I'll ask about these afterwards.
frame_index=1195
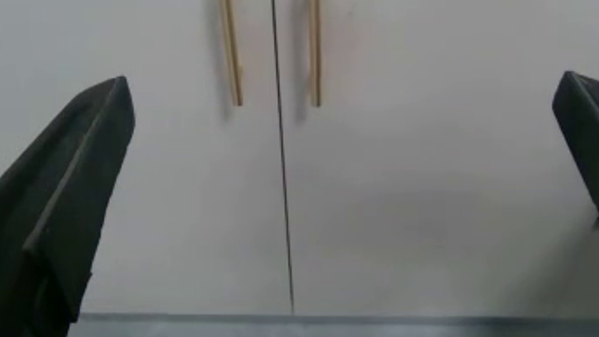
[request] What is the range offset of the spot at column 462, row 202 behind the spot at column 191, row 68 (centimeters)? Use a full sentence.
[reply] The spot at column 462, row 202 is farther from the camera than the spot at column 191, row 68 by 15.9 centimetres.
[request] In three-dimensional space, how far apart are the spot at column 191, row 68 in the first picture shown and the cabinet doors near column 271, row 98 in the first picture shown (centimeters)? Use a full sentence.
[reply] Measured in 3D, the distance from the spot at column 191, row 68 in the first picture shown to the cabinet doors near column 271, row 98 in the first picture shown is 9.3 centimetres.
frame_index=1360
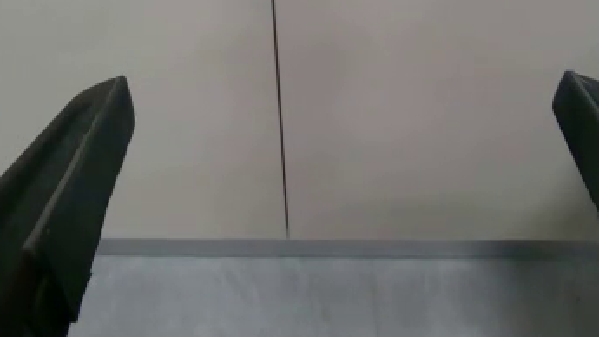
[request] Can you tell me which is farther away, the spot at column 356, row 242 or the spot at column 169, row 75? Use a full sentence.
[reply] Of the two, the spot at column 356, row 242 and the spot at column 169, row 75, the farther is the spot at column 356, row 242.
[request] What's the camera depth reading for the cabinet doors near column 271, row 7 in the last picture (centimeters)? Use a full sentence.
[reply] From the lens, the cabinet doors near column 271, row 7 in the last picture is about 55.6 centimetres away.
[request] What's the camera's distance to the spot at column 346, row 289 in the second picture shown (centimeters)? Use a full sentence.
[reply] The depth of the spot at column 346, row 289 in the second picture shown is 90.6 centimetres.
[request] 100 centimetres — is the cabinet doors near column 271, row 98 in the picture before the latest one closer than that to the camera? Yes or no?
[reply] Yes
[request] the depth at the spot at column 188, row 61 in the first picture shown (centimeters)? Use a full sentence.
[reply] The z-distance from the camera to the spot at column 188, row 61 in the first picture shown is 59.0 centimetres.
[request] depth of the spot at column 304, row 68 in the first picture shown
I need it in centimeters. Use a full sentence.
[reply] The picture puts the spot at column 304, row 68 in the first picture shown at a depth of 60.1 centimetres.
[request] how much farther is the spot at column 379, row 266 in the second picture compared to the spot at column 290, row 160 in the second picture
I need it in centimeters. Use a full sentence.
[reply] How much farther the spot at column 379, row 266 in the second picture is than the spot at column 290, row 160 in the second picture from the camera: 21.1 centimetres.
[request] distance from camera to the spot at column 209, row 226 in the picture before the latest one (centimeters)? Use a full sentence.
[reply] In camera coordinates, the spot at column 209, row 226 in the picture before the latest one has a depth of 79.7 centimetres.
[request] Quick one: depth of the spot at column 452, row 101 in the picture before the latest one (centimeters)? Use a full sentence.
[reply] The distance between the lens and the spot at column 452, row 101 in the picture before the latest one is 63.0 centimetres.
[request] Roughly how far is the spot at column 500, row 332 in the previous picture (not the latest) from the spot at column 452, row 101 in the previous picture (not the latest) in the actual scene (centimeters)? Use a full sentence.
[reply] A string stretched from the spot at column 500, row 332 in the previous picture (not the latest) to the spot at column 452, row 101 in the previous picture (not the latest) would measure 60.0 centimetres.
